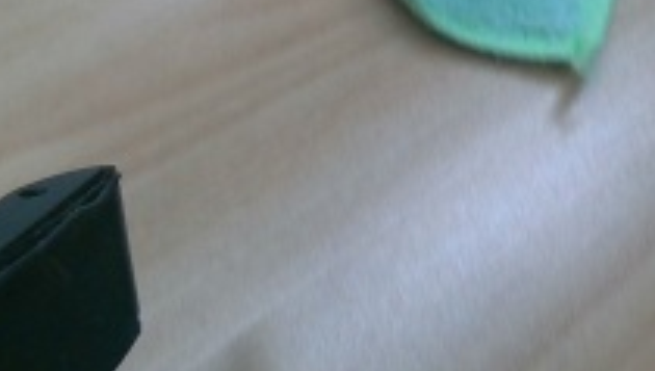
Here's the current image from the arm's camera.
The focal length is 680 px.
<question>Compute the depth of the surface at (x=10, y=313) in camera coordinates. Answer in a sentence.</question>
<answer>The surface at (x=10, y=313) sits 68 millimeters from the camera.</answer>
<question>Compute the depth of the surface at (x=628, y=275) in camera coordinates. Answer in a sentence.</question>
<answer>The surface at (x=628, y=275) sits 126 millimeters from the camera.</answer>
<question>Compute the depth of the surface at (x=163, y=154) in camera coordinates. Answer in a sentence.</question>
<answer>The surface at (x=163, y=154) sits 151 millimeters from the camera.</answer>
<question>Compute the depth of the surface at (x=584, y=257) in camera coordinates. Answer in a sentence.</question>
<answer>The surface at (x=584, y=257) sits 129 millimeters from the camera.</answer>
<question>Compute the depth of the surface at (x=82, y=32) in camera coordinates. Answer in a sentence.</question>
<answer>The surface at (x=82, y=32) sits 167 millimeters from the camera.</answer>
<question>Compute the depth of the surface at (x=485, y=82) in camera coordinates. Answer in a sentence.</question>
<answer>The surface at (x=485, y=82) sits 149 millimeters from the camera.</answer>
